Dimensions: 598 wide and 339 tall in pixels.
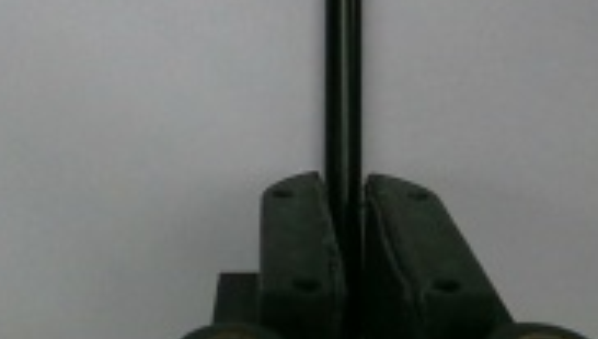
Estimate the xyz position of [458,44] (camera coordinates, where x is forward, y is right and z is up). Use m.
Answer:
(0.115, 0.025, 0.020)

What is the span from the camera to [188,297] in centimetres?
11.1

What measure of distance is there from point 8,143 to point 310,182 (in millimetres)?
50

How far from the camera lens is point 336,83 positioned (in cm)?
11.3

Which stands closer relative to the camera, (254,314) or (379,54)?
(254,314)

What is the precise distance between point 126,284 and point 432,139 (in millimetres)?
53

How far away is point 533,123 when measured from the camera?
11.4cm

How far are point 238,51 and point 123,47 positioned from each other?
1.8cm

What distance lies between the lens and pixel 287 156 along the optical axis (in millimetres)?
112

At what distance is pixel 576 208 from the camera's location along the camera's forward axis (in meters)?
0.113

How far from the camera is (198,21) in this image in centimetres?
11.5

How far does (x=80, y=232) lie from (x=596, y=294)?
81 millimetres

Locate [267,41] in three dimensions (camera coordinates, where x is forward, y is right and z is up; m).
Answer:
(0.115, -0.005, 0.020)

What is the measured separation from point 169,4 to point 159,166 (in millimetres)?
26

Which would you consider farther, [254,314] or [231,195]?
[231,195]

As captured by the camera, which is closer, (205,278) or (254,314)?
(254,314)

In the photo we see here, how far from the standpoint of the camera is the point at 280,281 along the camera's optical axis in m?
0.074

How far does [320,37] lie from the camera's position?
115 mm

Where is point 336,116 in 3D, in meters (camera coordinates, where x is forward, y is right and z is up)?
(0.112, 0.006, 0.008)

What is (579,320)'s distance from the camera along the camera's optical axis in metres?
0.112

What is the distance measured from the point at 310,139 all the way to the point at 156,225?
28 millimetres
